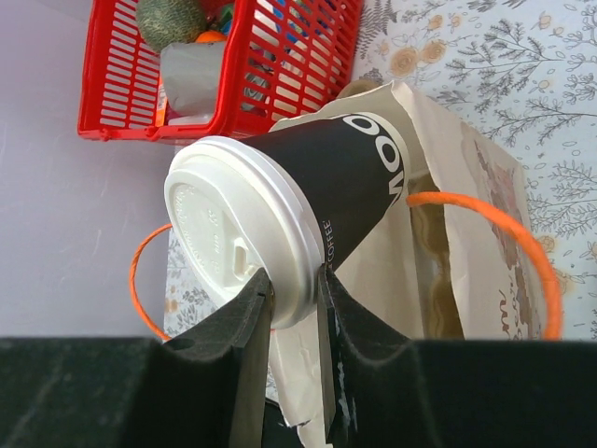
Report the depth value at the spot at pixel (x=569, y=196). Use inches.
14.2

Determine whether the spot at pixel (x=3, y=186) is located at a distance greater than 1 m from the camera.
no

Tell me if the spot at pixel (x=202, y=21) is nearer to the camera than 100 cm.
yes

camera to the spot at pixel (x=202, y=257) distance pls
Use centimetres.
17.1

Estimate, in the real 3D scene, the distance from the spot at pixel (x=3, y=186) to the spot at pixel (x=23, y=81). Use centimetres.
21.0

